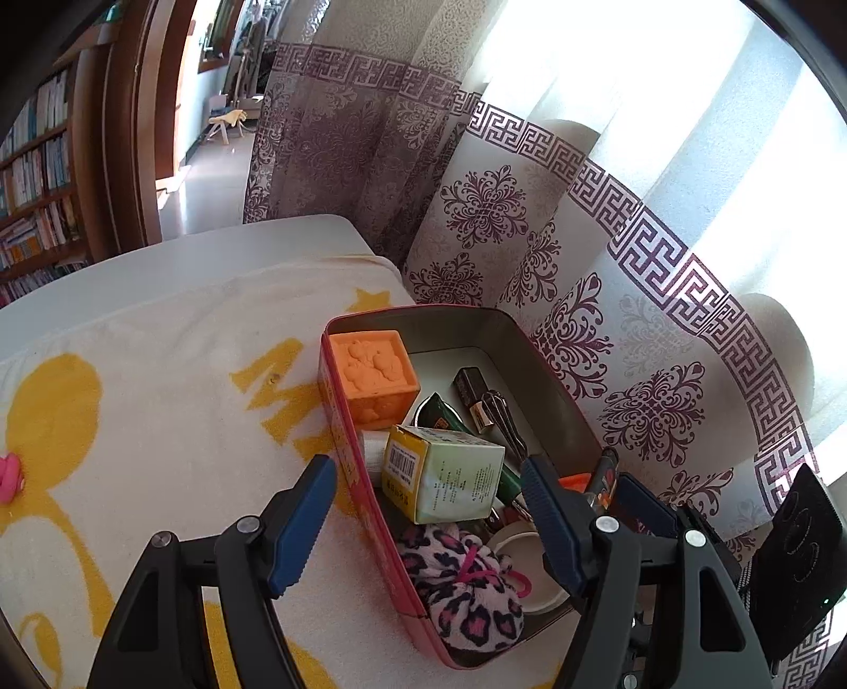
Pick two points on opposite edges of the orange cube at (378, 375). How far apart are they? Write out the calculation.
Actual span ~ 4.9 cm
Endpoints: (342, 386), (411, 366)
Span in pixels = sqrt((411 - 342)**2 + (386 - 366)**2) = 72 px
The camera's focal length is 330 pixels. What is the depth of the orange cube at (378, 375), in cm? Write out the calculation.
Depth = focal length * actual span / span in pixels = 330 * 4.9 / 72 = 22.5 cm
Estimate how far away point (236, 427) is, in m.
0.209
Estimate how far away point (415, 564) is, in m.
0.144
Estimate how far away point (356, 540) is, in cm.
19.2
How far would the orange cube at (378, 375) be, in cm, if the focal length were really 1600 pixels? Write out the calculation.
Depth = focal length * actual span / span in pixels = 1600 * 4.9 / 72 = 108.9 cm
